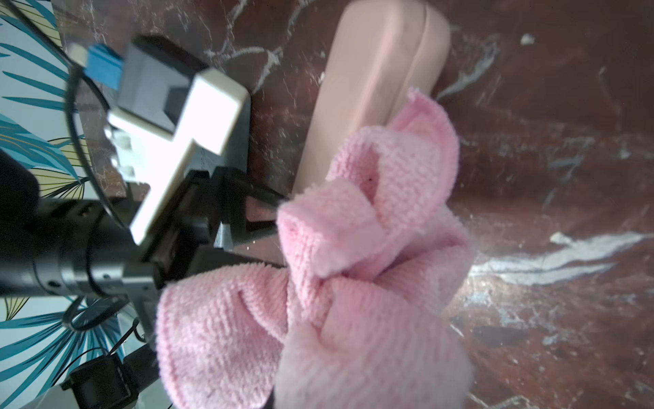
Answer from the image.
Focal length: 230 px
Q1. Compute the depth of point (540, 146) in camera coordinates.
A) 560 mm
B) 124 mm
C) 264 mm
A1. B) 124 mm

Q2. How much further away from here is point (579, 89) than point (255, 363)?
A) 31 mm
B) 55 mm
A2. A) 31 mm

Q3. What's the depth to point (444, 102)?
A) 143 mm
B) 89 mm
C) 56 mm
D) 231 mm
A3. A) 143 mm

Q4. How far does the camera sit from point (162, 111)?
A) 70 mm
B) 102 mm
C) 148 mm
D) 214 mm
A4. B) 102 mm

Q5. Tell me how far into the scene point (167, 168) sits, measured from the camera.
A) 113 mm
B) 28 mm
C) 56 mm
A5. A) 113 mm

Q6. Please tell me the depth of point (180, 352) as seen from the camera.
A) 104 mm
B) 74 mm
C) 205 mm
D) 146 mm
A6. B) 74 mm

